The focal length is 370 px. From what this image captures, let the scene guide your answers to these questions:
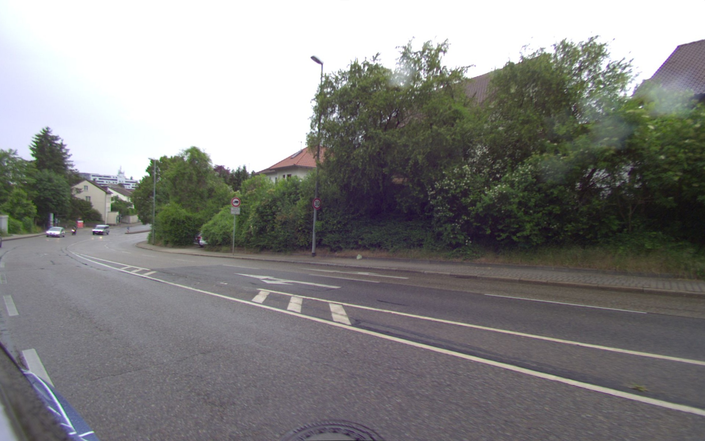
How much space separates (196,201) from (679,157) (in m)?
39.4

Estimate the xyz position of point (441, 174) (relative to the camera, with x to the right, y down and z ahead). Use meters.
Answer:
(3.73, -1.72, 14.56)

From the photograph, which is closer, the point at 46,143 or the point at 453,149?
the point at 453,149

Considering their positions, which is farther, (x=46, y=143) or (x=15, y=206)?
(x=46, y=143)

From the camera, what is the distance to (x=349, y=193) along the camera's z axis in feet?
59.8

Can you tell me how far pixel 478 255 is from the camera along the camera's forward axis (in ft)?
47.0

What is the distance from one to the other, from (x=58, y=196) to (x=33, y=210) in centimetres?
1186

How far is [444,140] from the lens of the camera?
14065 millimetres

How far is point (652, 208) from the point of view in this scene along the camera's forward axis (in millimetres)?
11487

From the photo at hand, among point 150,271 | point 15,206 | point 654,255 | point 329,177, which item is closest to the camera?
point 654,255

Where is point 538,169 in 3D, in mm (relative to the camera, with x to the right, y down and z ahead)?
(6328, -1578, 12091)

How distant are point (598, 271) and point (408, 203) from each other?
7.27m

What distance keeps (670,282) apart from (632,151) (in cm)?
372

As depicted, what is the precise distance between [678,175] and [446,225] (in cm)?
715

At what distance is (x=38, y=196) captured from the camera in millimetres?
69134

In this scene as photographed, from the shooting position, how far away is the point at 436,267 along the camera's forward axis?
566 inches

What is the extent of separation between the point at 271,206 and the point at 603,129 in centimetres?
1667

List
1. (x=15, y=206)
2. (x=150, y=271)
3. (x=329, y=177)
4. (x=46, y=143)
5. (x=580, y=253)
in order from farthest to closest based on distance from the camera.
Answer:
(x=46, y=143), (x=15, y=206), (x=329, y=177), (x=150, y=271), (x=580, y=253)

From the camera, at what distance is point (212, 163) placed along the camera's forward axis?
139 feet

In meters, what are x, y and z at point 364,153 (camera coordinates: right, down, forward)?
(0.75, -2.69, 15.53)

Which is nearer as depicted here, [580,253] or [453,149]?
[580,253]

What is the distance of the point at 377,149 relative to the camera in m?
15.1

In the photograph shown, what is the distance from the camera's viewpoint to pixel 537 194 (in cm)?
1240
